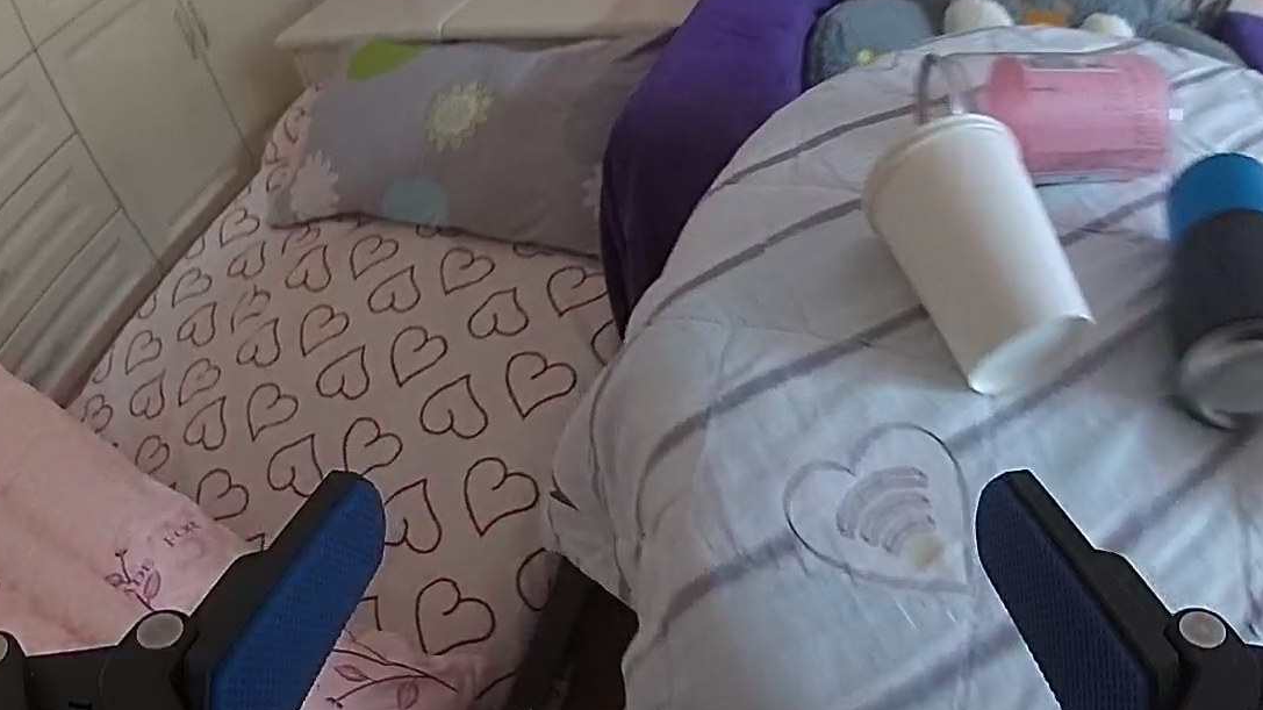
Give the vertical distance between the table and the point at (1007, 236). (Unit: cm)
5.1cm.

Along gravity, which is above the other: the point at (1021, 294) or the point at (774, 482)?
The point at (1021, 294).

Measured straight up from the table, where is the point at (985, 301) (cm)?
3.8cm.

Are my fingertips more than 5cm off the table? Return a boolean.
True.

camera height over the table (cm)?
22.5cm.

